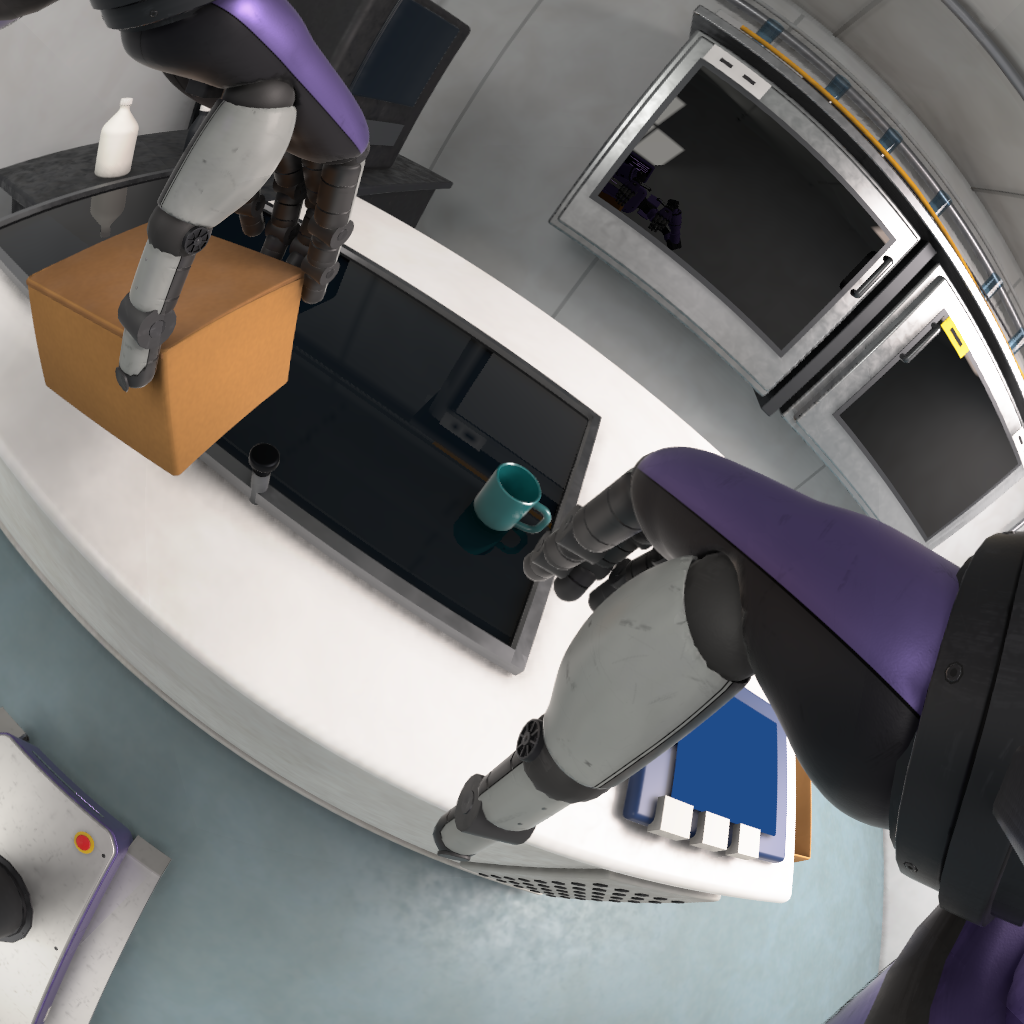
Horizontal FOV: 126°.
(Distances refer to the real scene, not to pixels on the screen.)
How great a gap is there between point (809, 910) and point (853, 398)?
279.0cm

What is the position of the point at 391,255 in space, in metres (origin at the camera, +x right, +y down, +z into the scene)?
(-0.317, -0.674, 1.072)

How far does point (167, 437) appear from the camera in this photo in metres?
0.277

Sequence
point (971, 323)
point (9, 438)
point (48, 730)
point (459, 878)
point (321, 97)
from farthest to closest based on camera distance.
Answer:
point (971, 323) → point (459, 878) → point (48, 730) → point (9, 438) → point (321, 97)

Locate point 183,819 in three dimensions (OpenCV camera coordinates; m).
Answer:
(-0.828, 0.775, 0.788)

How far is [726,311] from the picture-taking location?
1.933 meters

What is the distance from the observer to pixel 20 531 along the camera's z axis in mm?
662

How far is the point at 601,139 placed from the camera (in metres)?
2.000

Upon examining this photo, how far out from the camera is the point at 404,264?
1.075 meters

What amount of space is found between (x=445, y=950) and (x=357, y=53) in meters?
2.590

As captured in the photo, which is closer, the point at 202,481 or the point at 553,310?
the point at 202,481

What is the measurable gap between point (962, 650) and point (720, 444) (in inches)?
128.21

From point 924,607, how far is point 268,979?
1.451 meters

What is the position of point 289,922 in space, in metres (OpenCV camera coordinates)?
(-0.566, 1.043, 0.762)

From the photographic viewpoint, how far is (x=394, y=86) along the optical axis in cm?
109.4

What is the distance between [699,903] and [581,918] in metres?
0.624

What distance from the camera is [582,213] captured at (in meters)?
1.849

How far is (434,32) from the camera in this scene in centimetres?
96.8

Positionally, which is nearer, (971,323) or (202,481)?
(202,481)

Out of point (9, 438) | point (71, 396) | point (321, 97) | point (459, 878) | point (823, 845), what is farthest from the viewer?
point (823, 845)

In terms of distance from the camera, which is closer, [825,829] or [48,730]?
[48,730]

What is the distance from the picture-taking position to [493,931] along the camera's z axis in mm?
989

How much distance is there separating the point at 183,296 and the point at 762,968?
2.836 metres
